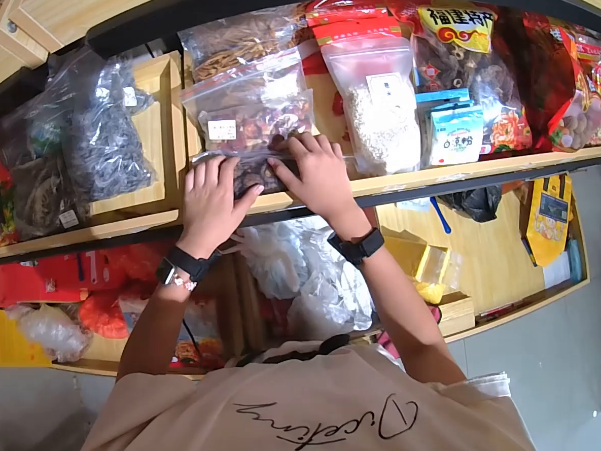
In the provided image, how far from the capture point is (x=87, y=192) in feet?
1.494

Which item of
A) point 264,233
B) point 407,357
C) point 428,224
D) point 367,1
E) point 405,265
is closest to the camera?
point 407,357

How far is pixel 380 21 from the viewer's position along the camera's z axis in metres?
0.420

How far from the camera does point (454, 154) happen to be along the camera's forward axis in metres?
0.444

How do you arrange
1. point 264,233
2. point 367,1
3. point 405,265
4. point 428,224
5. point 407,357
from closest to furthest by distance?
point 407,357, point 367,1, point 264,233, point 405,265, point 428,224

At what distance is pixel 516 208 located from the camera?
87.0cm

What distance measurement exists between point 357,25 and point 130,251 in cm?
73.3

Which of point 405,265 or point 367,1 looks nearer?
point 367,1

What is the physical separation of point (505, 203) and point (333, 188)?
79.0 cm

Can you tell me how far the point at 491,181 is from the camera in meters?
0.508

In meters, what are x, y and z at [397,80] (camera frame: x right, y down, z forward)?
(0.150, -0.211, 0.409)

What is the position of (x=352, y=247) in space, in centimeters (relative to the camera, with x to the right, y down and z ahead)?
(6.8, 2.9, 40.0)

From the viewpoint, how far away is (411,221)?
0.879m

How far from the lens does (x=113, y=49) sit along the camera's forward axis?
0.172 m

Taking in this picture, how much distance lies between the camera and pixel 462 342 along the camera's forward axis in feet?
4.326

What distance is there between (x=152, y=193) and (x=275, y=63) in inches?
12.06

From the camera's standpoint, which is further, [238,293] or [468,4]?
[238,293]

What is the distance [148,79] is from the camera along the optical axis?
1.738 ft

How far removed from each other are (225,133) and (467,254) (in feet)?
2.583

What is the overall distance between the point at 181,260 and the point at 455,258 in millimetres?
674

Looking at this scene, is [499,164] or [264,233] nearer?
[499,164]

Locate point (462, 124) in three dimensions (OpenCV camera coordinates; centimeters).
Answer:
(25.0, -14.8, 40.9)

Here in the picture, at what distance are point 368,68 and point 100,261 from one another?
2.549ft
